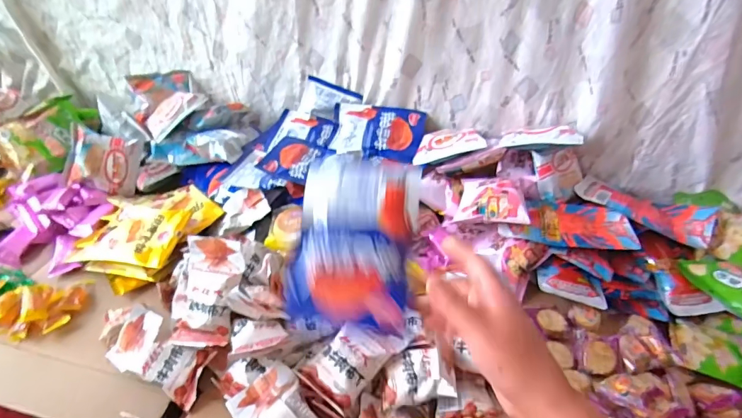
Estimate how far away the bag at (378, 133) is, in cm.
77.0
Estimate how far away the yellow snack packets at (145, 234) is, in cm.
67.7
